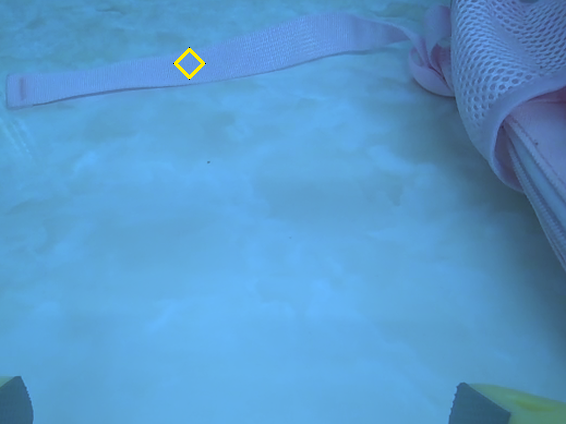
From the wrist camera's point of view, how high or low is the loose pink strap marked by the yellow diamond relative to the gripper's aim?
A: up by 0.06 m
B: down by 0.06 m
A
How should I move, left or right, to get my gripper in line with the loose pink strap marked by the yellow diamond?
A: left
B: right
A
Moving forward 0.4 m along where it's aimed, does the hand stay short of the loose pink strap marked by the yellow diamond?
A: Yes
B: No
B
